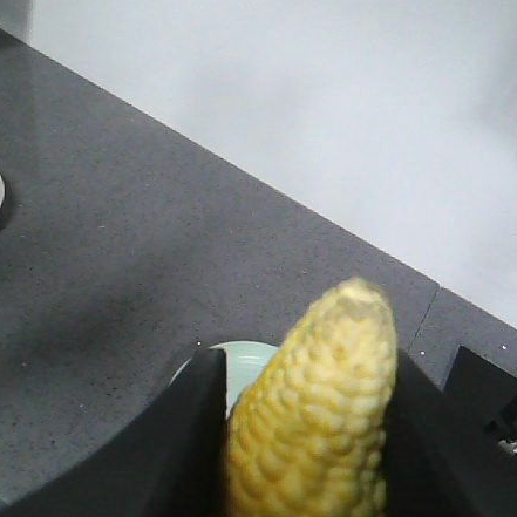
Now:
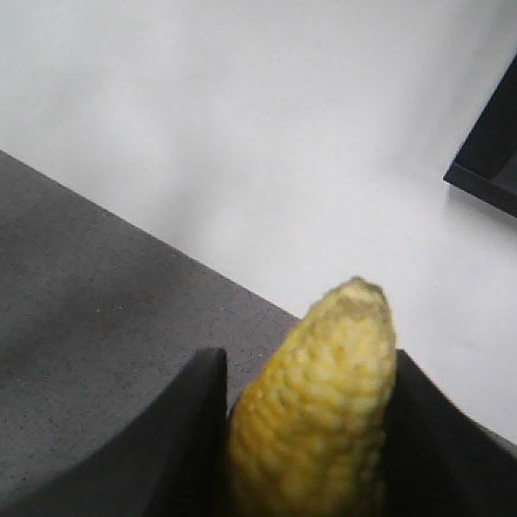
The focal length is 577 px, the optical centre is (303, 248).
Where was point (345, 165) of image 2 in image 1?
[437, 116]
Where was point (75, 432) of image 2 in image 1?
[227, 310]
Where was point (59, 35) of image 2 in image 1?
[207, 11]
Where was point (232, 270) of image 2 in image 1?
[329, 209]
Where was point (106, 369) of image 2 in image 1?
[242, 272]
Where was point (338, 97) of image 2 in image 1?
[437, 60]
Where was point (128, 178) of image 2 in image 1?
[248, 131]
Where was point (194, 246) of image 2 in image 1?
[297, 189]
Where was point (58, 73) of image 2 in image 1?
[201, 42]
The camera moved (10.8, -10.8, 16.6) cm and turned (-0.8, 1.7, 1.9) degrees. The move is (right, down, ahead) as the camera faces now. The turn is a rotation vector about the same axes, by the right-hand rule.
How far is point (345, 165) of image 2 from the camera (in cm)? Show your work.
Same point in image 1: (437, 116)
Lens distortion: small
With the camera's turn undone = (437, 116) rotated by (0.8, -1.7, -1.9) degrees = (415, 104)
Shift in x = 415 − 345 = 70 px
Pixels from centre = 415 − 303 = 112 px
Depth = (focal length × move right − pixels from centre × move ahead) ÷ shift = (577 × 10.8 − 112 × 16.6) ÷ 70 = (6231.6 − 1859.2) ÷ 70 = 4372.4 ÷ 70 = 62.5 cm
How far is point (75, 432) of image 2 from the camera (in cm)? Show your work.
Same point in image 1: (227, 310)
Lens distortion: small
With the camera's turn undone = (227, 310) rotated by (0.8, -1.7, -1.9) degrees = (212, 305)
Shift in x = 212 − 75 = 137 px
Pixels from centre = 212 − 303 = -91 px
Depth = (focal length × move right − pixels from centre × move ahead) ÷ shift = (577 × 10.8 − (-91) × 16.6) ÷ 137 = (6231.6 − (-1510.6)) ÷ 137 = 7742.2 ÷ 137 = 56.5 cm
